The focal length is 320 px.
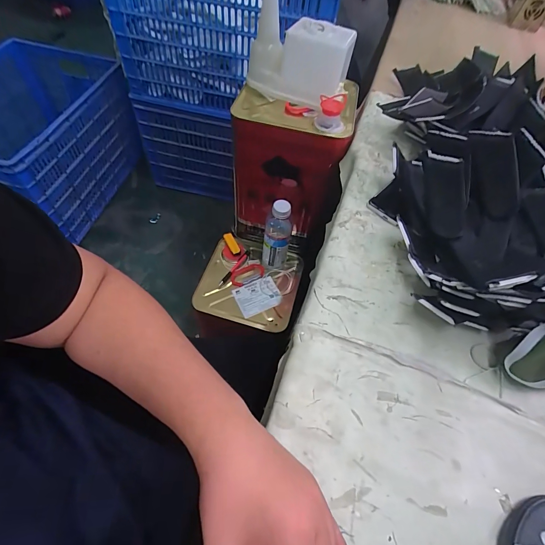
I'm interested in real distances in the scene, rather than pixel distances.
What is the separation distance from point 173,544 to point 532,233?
2.146ft

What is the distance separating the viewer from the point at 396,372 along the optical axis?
356 millimetres

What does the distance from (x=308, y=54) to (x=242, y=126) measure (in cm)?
18.7

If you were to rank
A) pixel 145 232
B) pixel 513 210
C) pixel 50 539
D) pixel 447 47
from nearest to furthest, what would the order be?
pixel 50 539 < pixel 513 210 < pixel 447 47 < pixel 145 232

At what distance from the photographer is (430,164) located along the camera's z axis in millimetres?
441

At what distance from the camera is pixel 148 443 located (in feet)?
1.255

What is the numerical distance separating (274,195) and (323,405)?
516 mm

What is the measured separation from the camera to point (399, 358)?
36.4cm

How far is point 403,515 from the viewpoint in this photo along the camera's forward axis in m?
0.286

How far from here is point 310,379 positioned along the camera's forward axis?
34.4 cm

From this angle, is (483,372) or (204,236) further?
(204,236)

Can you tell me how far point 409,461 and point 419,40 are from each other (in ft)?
4.015

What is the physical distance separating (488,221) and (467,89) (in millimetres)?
322

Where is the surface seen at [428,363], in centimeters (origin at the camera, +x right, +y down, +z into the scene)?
(17.9, 10.4, 36.5)

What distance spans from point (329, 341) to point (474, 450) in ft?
0.573

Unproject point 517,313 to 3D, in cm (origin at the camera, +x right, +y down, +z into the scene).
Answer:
(28.3, 4.8, 37.0)

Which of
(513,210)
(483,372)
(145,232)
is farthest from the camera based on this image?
(145,232)

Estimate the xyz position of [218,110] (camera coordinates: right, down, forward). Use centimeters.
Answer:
(-19.7, -58.7, 115.6)

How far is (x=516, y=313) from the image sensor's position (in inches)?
14.57

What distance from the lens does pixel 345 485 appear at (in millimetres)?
293

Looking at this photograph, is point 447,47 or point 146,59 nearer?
point 447,47

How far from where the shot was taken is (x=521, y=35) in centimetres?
100.6
